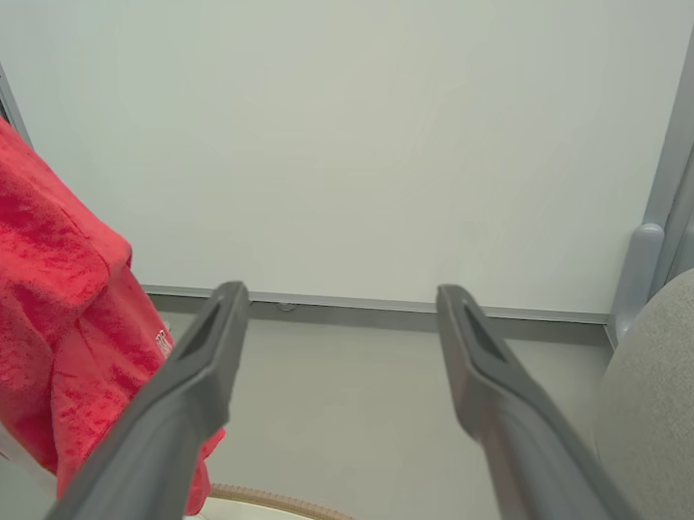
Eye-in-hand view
<question>Judging by depth only, is the spot at (426, 347) nearer to the viewer than the spot at (228, 124)?</question>
<answer>nope</answer>
<question>How far is the spot at (691, 420) located from the spot at (687, 130)? I need it in centimetres. Roughly is fine.</question>
<answer>41cm</answer>
<question>Measure how far the spot at (426, 347) and the spot at (72, 11) are from each other. I need it in centimetres. Roughly is fine.</question>
<answer>74cm</answer>
<question>What's the camera's distance to the spot at (691, 420)? I need it in centimetres. Roughly is fine.</question>
<answer>34cm</answer>
